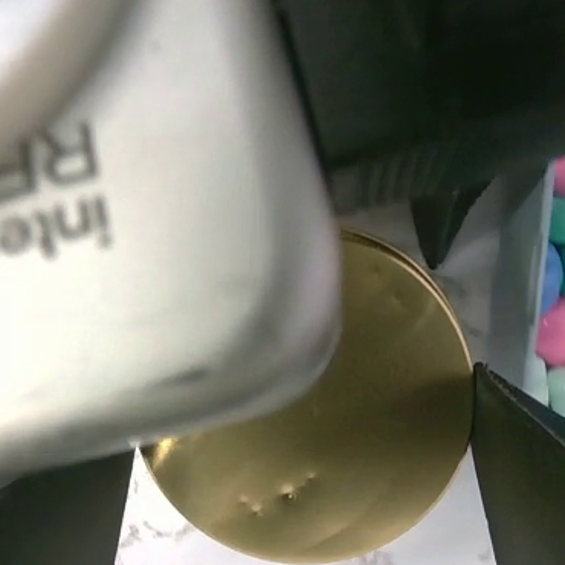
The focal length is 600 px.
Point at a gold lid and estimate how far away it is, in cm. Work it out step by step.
Position in the image: (313, 481)
Edge pixels: (230, 545), (446, 302)
Size in the image = √((446 − 230)² + (545 − 302)²) = 325 px
True size ≈ 7.3 cm
Depth = focal length × true size ÷ size in the image = 600 × 7.3 ÷ 325 = 13.5 cm
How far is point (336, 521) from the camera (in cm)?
13.4
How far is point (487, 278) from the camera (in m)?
0.194
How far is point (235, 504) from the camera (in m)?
0.135
